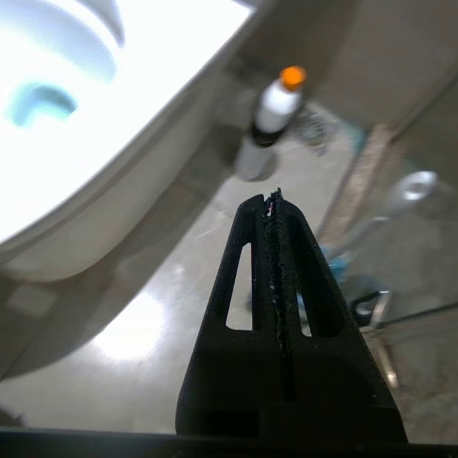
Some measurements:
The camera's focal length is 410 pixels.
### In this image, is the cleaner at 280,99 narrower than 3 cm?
no

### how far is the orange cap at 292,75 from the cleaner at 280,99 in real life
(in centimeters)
about 4.1 cm

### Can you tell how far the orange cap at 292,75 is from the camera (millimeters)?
about 612 mm

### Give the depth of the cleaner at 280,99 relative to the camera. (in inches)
about 25.1 in

